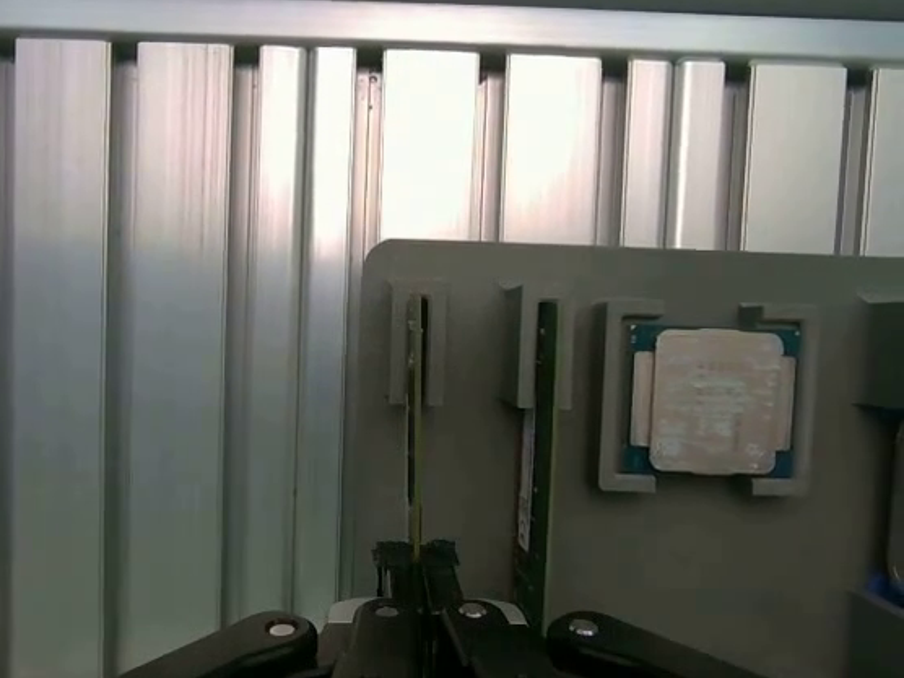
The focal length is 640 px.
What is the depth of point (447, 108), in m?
0.208
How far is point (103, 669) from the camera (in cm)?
21.4
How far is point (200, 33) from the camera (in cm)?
20.7
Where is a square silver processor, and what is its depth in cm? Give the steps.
Location: (721, 382)
Edge pixels: (633, 402), (791, 402)
Size in the image = 791 − 633 = 158 px
Actual size ≈ 4.8 cm
Depth = focal length × actual size / size in the image = 640 × 4.8 / 158 = 19.4 cm
